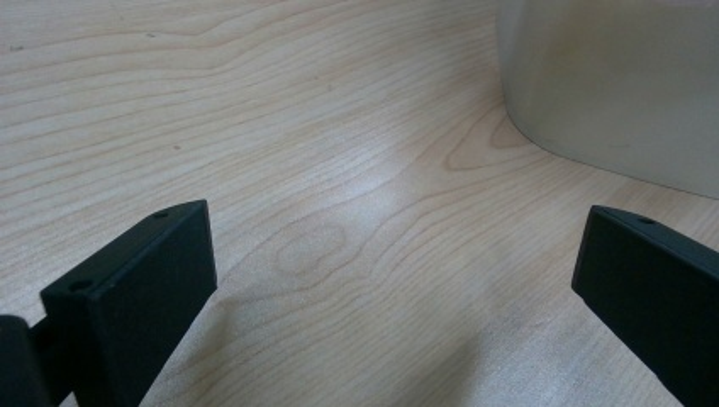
The surface at x=572, y=341 sits 12 centimetres from the camera.
The surface at x=146, y=212 is at a depth of 12 centimetres.
The range from the camera to the surface at x=109, y=99 is 14 centimetres.
The depth at the surface at x=521, y=294 is 12 centimetres.
